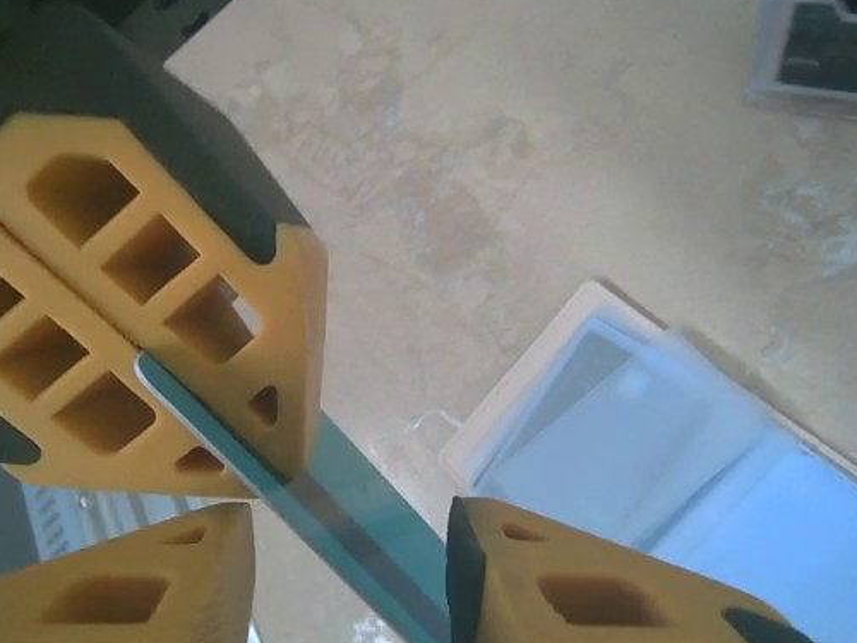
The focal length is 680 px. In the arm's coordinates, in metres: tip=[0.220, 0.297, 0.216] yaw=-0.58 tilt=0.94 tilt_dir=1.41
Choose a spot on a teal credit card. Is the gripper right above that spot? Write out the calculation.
Teal credit card: at (341, 506)
Spot straight below the gripper: (361, 531)
Gap right in the image ≈ -0.004 m
Gap up in the image ≈ 0.003 m
Image right, in the arm's axes = (cos(yaw), sin(yaw)) = (cos(-0.58), sin(-0.58)) = (0.836, -0.548)
Image up, in the arm's axes = (-sin(yaw), cos(yaw)) = (0.548, 0.836)
Move = gap right · image right + gap up · image up = -0.004 · (0.836, -0.548) + 0.003 · (0.548, 0.836) = (-0.002, 0.005) m
Goal = tip + move = (0.220, 0.297) + (-0.002, 0.005) = (0.218, 0.302) m
Length of the move = √((-0.002)² + 0.005²) = 0.005 m
Lined up (within 0.02 m)? 0.005 < 0.02, so yes
